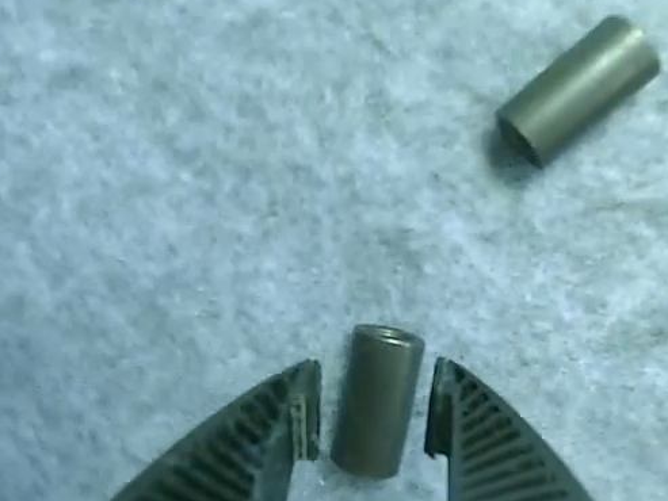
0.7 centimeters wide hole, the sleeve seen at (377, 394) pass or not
No
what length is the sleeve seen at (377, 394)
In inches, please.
Around 1.4 inches
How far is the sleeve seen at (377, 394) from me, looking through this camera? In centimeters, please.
Around 14.6 centimeters
